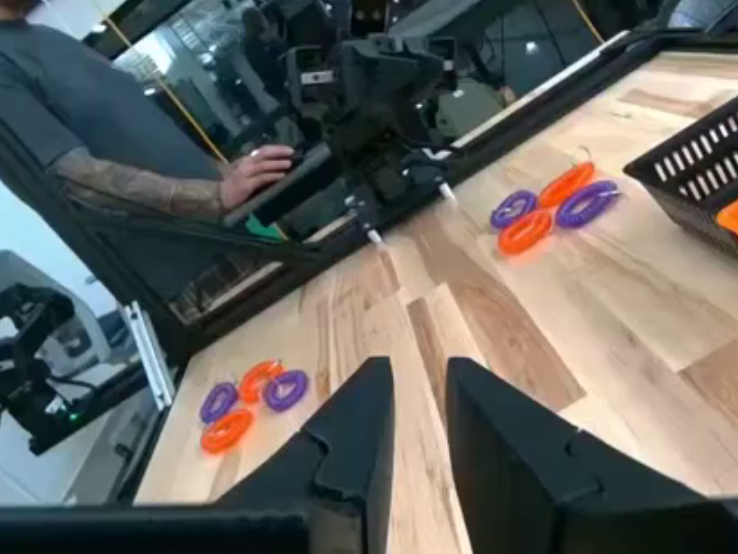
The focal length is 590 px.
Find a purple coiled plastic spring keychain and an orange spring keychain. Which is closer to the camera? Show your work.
Purple coiled plastic spring keychain: at (596, 197), depth ≈ 50.0 cm
Orange spring keychain: at (262, 374), depth ≈ 60.2 cm
Comparison: 50.0 < 60.2
Answer: purple coiled plastic spring keychain
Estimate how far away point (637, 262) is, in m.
0.403
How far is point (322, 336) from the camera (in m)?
0.610
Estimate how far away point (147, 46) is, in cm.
316.8
